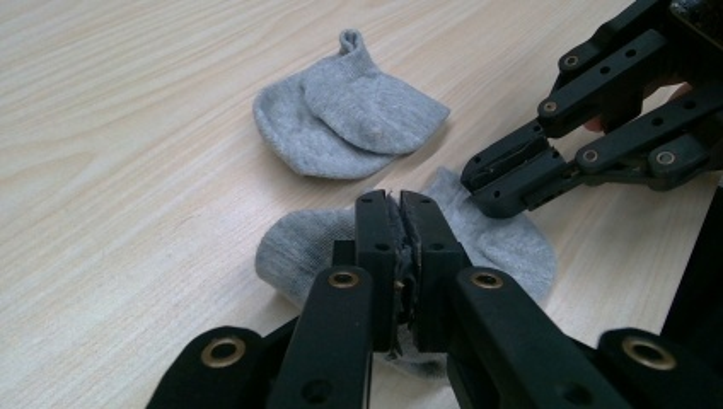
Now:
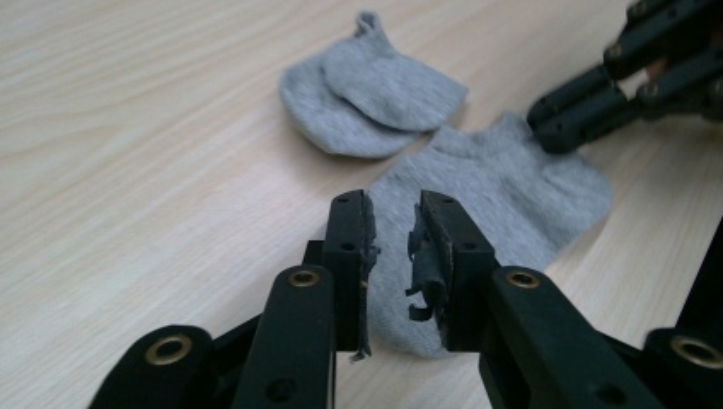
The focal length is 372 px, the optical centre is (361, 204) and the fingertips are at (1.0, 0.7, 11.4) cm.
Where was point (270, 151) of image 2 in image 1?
[248, 173]
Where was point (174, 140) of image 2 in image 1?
[152, 165]
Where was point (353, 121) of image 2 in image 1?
[329, 141]
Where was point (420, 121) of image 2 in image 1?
[395, 144]
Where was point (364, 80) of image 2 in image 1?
[340, 102]
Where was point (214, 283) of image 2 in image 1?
[193, 311]
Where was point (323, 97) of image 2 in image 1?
[301, 116]
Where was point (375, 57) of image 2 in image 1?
[356, 76]
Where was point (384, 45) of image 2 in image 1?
[366, 64]
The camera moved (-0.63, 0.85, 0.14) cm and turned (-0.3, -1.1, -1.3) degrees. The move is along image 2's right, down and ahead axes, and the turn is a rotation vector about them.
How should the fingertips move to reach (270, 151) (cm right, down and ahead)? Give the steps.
Same point in image 1: (248, 173)
Lens distortion: small
With the camera's turn undone = (248, 173) rotated by (0.3, 1.1, 1.3) degrees = (256, 169)
Shift in y = 169 − 151 = 18 px
Pixels from centre = 169 − 204 = -35 px
Depth = (focal length × move down − pixels from centre × move ahead) ÷ shift = (372 × 0.85 − (-35) × 0.14) ÷ 18 = (316.2 − (-4.9)) ÷ 18 = 321.1 ÷ 18 = 17.8 cm
Right of the camera = (x − centre x) × depth ÷ focal length = (270 − 361) × 17.8 ÷ 372 = -4.4 cm
Down from the camera = (y − centre y) × depth ÷ focal length = (151 − 204) × 17.8 ÷ 372 = -2.5 cm
Offset = (right, down, depth) − fingertips = (-4.4, -2.5, 17.8) − (1.0, 0.7, 11.4) = (-5.4, -3.2, 6.4) cm
Between the fingers? no
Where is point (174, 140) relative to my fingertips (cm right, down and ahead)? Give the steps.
Same point in image 1: (152, 165)
Lens distortion: small
With the camera's turn undone = (152, 165) rotated by (0.3, 1.1, 1.3) degrees = (162, 159)
Shift in y = 159 − 140 = 19 px
Pixels from centre = 159 − 204 = -45 px
Depth = (focal length × move down − pixels from centre × move ahead) ÷ shift = (372 × 0.85 − (-45) × 0.14) ÷ 19 = (316.2 − (-6.3)) ÷ 19 = 322.5 ÷ 19 = 17.0 cm
Right of the camera = (x − centre x) × depth ÷ focal length = (174 − 361) × 17.0 ÷ 372 = -8.5 cm
Down from the camera = (y − centre y) × depth ÷ focal length = (140 − 204) × 17.0 ÷ 372 = -2.9 cm
Offset = (right, down, depth) − fingertips = (-8.5, -2.9, 17.0) − (1.0, 0.7, 11.4) = (-9.5, -3.6, 5.6) cm
Between the fingers? no
